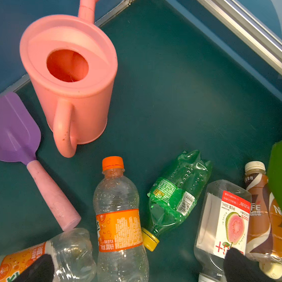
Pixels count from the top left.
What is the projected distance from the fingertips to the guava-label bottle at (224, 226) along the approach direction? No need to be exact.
approximately 0.12 m
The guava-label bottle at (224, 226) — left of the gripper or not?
no
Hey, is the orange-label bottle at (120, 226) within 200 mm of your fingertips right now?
yes
